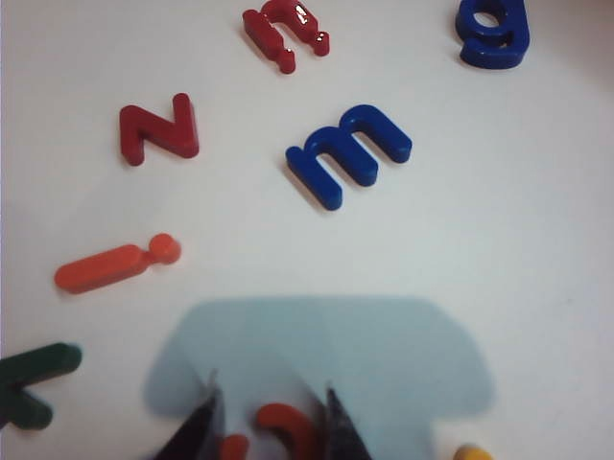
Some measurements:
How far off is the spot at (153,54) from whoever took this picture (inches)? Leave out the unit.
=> 6.1
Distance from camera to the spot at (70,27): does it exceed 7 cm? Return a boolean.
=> true
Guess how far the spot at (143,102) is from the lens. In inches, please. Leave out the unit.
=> 5.8
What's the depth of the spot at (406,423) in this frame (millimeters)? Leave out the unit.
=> 104
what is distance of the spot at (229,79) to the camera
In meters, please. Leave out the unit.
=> 0.149
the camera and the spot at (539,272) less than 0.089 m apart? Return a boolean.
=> false
